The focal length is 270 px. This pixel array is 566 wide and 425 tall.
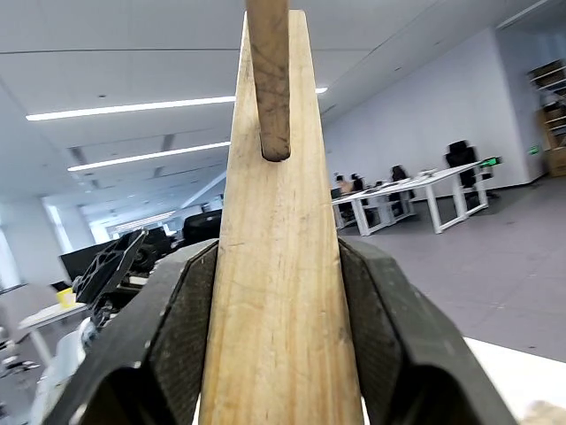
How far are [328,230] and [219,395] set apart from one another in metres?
0.056

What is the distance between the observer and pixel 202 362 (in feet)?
0.244

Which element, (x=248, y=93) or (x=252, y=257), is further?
(x=248, y=93)

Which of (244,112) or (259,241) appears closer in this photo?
(259,241)

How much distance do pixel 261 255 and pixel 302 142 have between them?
49 millimetres

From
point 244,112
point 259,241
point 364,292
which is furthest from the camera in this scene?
point 244,112

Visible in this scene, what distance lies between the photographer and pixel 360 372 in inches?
2.74

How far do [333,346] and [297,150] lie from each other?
0.070 metres

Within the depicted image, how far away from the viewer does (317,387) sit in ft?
0.228

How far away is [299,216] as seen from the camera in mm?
92

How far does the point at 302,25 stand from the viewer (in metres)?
0.142

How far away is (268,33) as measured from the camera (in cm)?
7.3

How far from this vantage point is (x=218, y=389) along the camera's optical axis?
0.070 metres

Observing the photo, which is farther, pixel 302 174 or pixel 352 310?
pixel 302 174

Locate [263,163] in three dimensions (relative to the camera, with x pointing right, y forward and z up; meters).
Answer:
(-0.006, 0.102, 0.025)

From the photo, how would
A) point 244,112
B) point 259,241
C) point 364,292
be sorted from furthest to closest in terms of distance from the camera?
point 244,112 > point 259,241 > point 364,292

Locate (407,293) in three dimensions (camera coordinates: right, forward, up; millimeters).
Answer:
(29, 62, -15)

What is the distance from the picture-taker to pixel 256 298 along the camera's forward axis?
0.080m

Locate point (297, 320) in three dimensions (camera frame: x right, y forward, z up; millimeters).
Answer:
(5, 77, -26)

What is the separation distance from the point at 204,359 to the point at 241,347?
1.1 cm

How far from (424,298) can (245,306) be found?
4.7cm

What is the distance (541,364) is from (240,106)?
0.548 m

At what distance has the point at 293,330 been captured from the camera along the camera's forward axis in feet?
0.248
